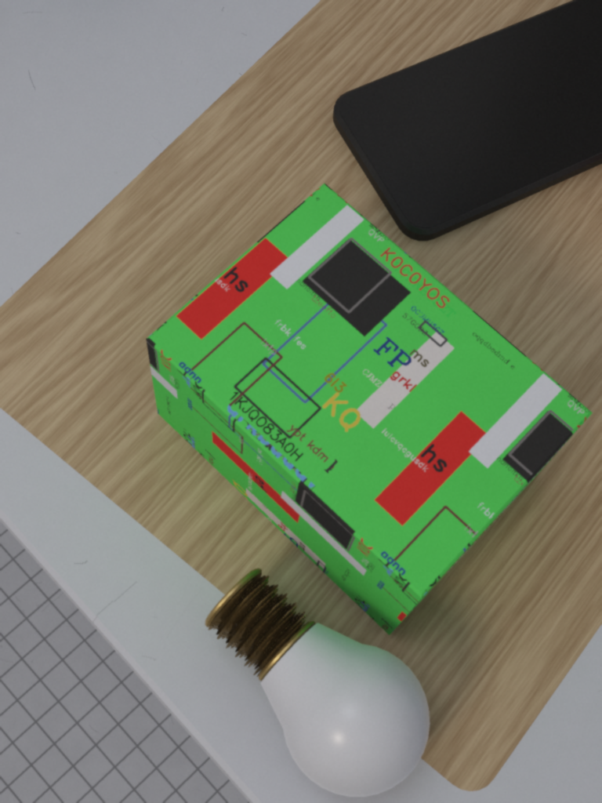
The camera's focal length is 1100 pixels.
- How far from the camera would you say point column 532, row 18 is? No need to be exact.
- 46cm
- For point column 370, row 246 and point column 75, row 697, which is farther from the camera?
- Point column 75, row 697
- What's the distance from my viewpoint to the bulb at column 327, row 692? No need to be exact.
- 32cm
- How far is the box at column 357, row 403 from me, looking through this camera? No need to be exact.
- 33cm
- Find the distance between point column 532, row 18 and point column 297, row 290. No need to be exact.
- 20cm
- What's the as-the-crow-flies distance from point column 370, row 246 to point column 513, row 703? No need to be exact.
- 16cm
- Straight-line distance, the box at column 357, row 403 to the bulb at column 327, row 692? No need to be exact.
- 9cm
